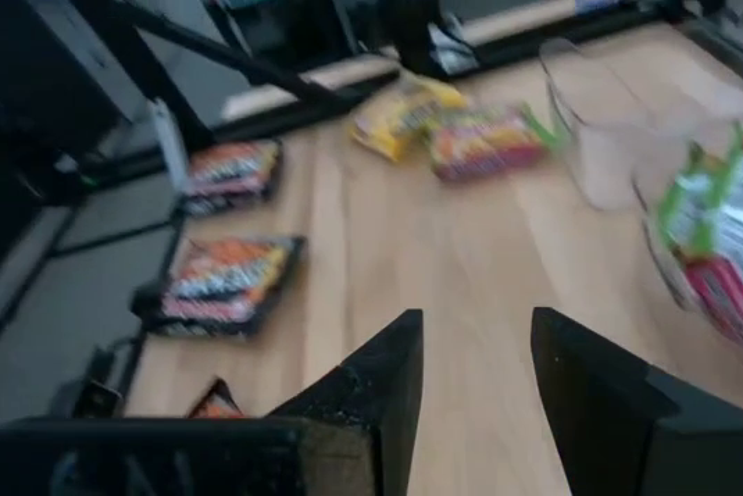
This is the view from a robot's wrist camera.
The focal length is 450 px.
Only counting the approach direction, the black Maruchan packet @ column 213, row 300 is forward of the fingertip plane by 30.0 cm.
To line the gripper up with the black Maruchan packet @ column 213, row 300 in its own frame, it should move 22.8 cm to the left and 14.8 cm down.
